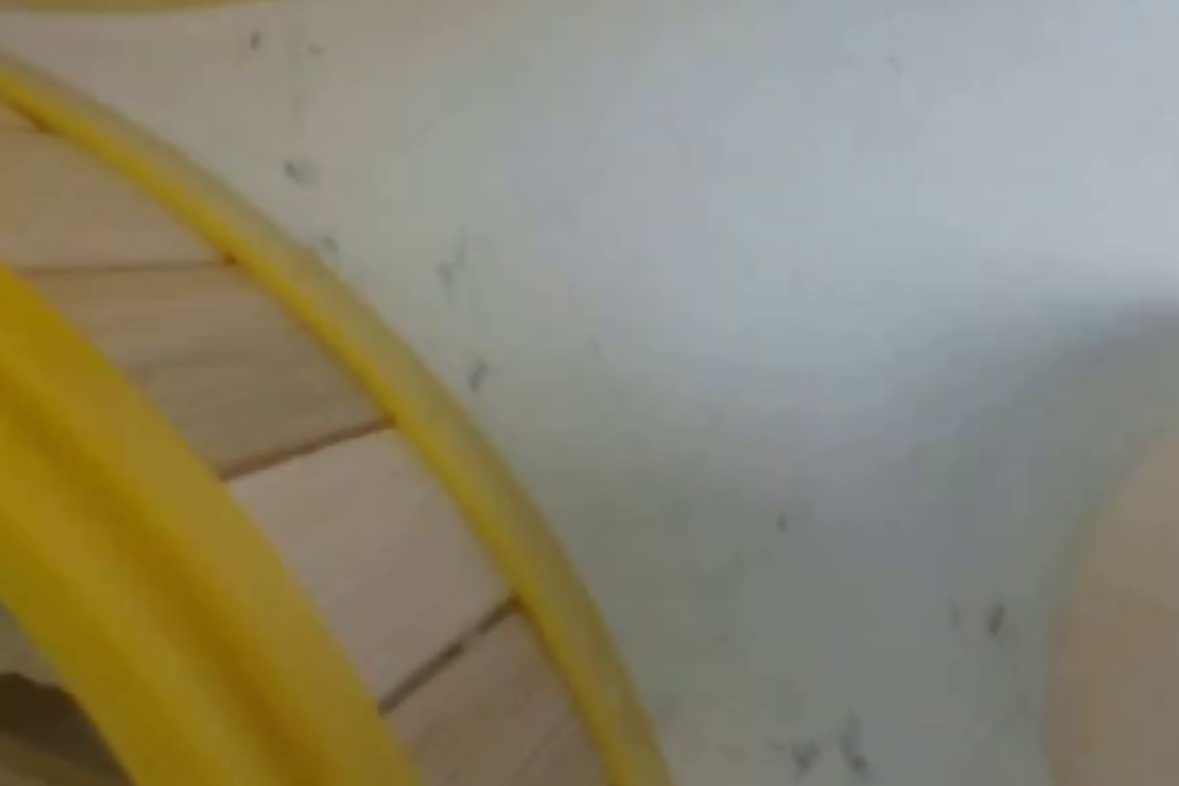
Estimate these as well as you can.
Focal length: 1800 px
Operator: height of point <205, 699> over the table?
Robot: 2.6 inches
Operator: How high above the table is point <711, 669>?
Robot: 0.0 inches
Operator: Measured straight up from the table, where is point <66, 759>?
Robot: 1.1 inches
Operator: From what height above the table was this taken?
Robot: 6.1 inches
